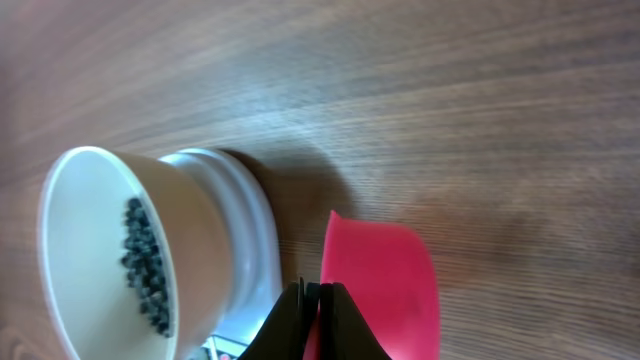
Estimate the distance between the camera and the surface at (92,239). (in cm) Answer in a sentence. Answer: The camera is 27.1cm from the surface at (92,239).
Tell me the distance between the camera and the surface at (294,171). (in cm) Tell me briefly. Answer: 24.7cm or so.
What is the true 3D distance from the surface at (52,156) to the surface at (294,171) (cm)? Answer in a sentence. Answer: It's about 43.1cm.
Has the surface at (99,22) got more than 90cm of space between it and the camera? Answer: Nope
From the surface at (132,107), how far is the surface at (586,257) (cm)? Answer in a sentence. Answer: I get 40.2cm.
How much is the distance from the surface at (92,239) to the surface at (572,71) (cm)? Answer in a sentence. Answer: I get 34.9cm.
Depth ordering question: the surface at (132,107) in front of the surface at (572,71) relative to the camera? Answer: Nope
